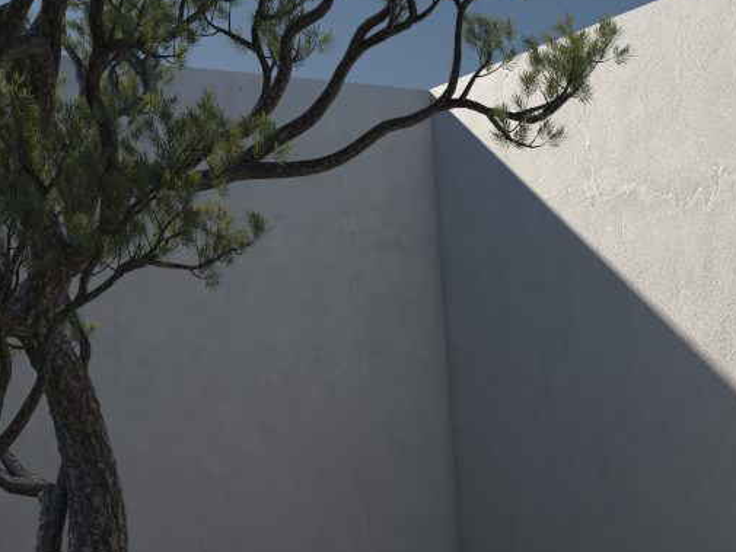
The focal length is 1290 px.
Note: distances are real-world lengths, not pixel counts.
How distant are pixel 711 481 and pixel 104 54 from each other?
3716mm

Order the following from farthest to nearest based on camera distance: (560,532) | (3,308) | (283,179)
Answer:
(283,179)
(560,532)
(3,308)

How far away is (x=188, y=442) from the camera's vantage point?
640cm

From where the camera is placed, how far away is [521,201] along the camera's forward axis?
22.0 ft

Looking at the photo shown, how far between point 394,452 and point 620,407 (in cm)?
147

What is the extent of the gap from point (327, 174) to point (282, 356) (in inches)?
39.9

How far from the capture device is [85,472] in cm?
314

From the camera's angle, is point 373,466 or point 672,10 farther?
point 373,466

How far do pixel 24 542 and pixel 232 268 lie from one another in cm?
170

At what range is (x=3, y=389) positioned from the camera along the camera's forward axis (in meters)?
2.63

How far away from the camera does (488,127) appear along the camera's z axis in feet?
22.8

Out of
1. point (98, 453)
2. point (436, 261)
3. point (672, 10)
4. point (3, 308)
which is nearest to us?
point (3, 308)

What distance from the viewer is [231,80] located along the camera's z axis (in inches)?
266

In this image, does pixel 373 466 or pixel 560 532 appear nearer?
pixel 560 532

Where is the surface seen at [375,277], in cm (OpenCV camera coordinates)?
(4, 1, 709)

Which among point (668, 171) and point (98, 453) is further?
point (668, 171)

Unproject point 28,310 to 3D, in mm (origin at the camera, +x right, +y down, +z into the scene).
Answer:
(-793, 86, 3102)

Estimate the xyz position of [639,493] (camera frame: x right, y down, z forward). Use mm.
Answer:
(1279, 1017, 5952)

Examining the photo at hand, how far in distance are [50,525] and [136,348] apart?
10.4ft

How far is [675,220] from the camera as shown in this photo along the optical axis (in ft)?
18.9

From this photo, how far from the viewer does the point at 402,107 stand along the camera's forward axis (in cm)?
730

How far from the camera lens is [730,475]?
5.47 metres

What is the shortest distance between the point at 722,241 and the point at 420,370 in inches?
85.1
